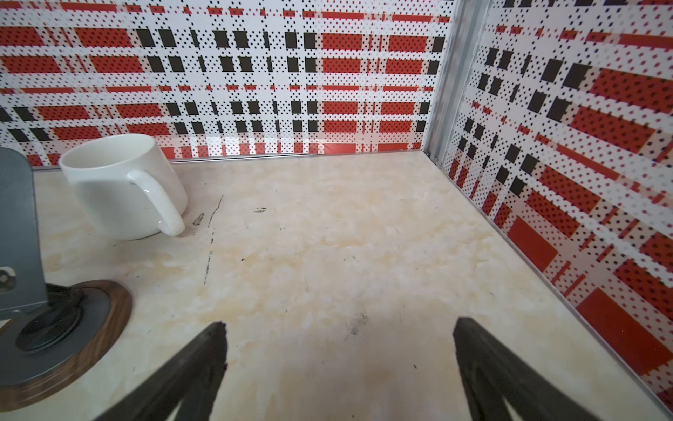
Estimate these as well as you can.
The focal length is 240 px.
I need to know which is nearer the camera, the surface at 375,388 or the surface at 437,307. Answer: The surface at 375,388.
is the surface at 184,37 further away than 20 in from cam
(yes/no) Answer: No.
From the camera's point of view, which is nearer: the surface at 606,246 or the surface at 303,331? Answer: The surface at 303,331.
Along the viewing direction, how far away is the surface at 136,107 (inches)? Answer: 16 in.
